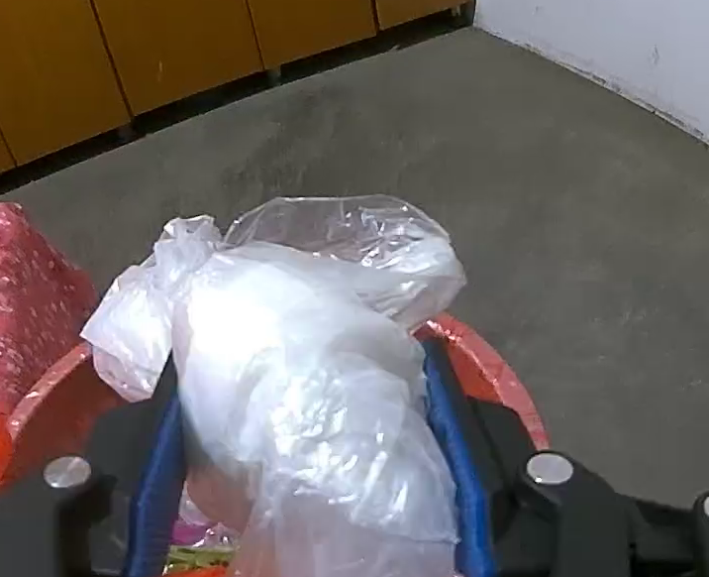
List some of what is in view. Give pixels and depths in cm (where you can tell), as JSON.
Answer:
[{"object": "clear plastic bag", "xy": [314, 404]}, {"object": "orange kitchen cabinets", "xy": [76, 28], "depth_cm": 139.6}]

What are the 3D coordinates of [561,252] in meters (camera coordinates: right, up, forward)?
(0.376, 0.058, 1.057)

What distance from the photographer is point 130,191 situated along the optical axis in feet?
4.816

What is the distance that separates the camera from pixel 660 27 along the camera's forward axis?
117.3cm

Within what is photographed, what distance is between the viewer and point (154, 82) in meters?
1.591

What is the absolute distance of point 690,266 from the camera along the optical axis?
962mm

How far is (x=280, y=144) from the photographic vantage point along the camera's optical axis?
150.8 centimetres

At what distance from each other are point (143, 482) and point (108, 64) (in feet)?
5.521

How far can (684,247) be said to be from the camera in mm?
999

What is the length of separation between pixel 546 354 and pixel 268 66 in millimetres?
1228

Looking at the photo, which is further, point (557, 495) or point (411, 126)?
point (411, 126)

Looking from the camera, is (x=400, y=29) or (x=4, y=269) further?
(x=400, y=29)

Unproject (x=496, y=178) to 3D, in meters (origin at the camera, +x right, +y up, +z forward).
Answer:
(0.303, 0.226, 1.253)

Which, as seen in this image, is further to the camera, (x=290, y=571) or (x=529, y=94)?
(x=529, y=94)

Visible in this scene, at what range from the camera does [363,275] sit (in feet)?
0.378

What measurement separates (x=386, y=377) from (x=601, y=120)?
1441 millimetres

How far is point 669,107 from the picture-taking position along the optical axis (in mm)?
1270

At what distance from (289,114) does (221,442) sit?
1.600m
